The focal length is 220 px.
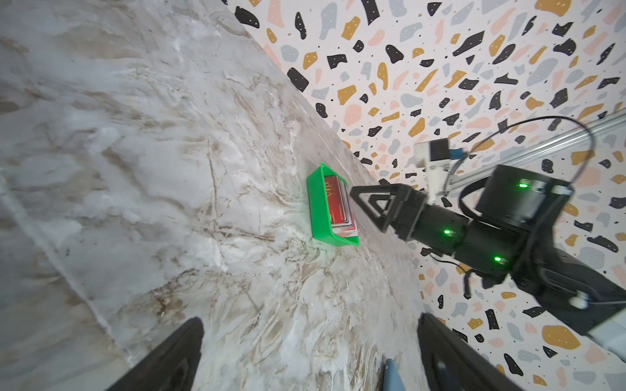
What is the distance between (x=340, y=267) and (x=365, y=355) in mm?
137

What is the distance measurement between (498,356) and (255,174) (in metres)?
0.829

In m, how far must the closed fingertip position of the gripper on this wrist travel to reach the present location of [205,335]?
0.137

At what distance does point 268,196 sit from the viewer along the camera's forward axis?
0.305m

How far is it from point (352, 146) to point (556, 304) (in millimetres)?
561

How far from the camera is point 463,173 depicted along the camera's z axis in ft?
2.687

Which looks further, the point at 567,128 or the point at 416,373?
the point at 567,128

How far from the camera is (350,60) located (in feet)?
1.640

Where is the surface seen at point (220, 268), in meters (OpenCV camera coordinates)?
(-0.087, 0.060, 0.216)

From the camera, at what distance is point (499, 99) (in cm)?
58.3

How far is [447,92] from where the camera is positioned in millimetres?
564

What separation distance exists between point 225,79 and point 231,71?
2.5 cm

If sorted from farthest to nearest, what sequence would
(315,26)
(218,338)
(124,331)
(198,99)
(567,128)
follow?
(567,128) > (315,26) > (198,99) > (218,338) > (124,331)

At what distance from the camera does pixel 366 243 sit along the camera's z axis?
523mm

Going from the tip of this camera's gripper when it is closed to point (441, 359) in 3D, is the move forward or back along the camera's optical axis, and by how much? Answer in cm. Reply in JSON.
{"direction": "back", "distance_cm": 1.8}

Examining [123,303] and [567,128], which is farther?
[567,128]

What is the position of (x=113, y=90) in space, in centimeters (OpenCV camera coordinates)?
(-17.3, -9.4, 19.4)

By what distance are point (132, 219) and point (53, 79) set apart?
0.112 meters

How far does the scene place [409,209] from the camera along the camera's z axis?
0.953 feet

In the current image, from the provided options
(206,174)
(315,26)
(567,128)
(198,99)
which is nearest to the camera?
(206,174)

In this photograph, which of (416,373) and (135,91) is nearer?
(135,91)

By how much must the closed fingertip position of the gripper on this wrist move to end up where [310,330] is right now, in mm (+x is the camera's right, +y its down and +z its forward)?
(1, 102, 186)

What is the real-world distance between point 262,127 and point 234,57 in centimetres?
12.0

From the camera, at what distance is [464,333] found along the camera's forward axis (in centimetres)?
69.1

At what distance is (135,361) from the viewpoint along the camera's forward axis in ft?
0.481

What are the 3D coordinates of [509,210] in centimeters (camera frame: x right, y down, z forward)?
(22.5, 0.8, 24.7)

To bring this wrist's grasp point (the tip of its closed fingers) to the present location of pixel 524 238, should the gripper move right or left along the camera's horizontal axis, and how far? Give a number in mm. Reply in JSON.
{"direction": "right", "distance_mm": 247}
